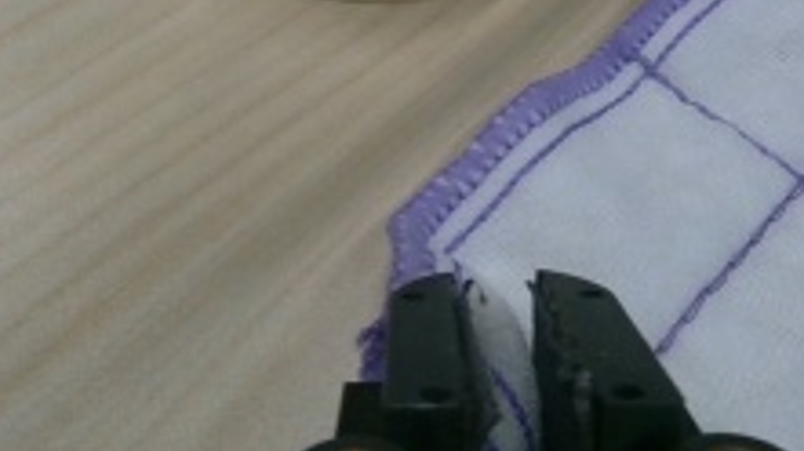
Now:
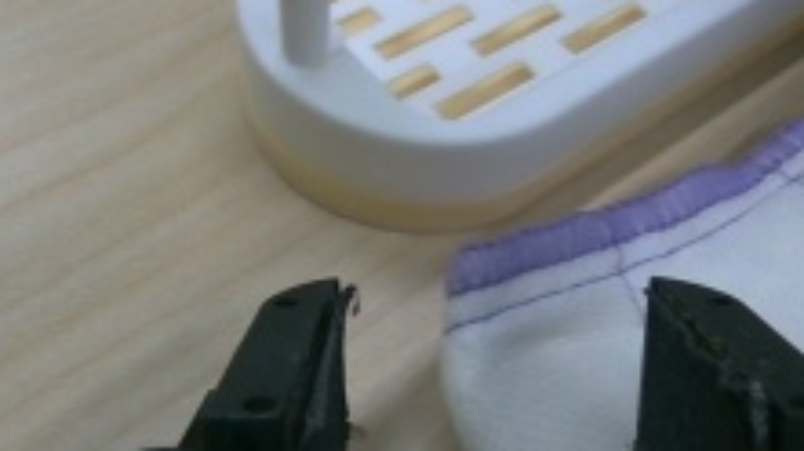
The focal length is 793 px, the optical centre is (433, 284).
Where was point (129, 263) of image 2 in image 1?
[137, 55]
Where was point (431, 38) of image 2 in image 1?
out of view
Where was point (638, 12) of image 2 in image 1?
out of view
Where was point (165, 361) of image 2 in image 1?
[181, 124]
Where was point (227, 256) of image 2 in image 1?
[225, 40]
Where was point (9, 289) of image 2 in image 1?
[32, 85]
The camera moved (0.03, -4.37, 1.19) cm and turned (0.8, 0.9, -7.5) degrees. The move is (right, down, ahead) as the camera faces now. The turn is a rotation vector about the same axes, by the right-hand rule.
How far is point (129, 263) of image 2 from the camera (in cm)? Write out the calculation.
Match in image 1: (137, 55)
Lens distortion: small
Without the rotation = (137, 55) rotated by (-0.8, -0.9, 7.5) degrees = (156, 28)
Disparity in y = 28 - 263 = -235 px
Pixels from centre = 28 - 284 = -256 px
Depth = (focal length × move down - pixels from centre × move ahead) / disparity = (793 × (-4.37) - (-256) × 1.19) / (-235) = (-3465.41 - (-304.64)) / (-235) = -3160.77 / (-235) = 13.5 cm
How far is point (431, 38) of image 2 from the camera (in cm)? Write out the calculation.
Match in image 1: out of view, so can't triangulate
Estimated depth ≈ 15.0 cm
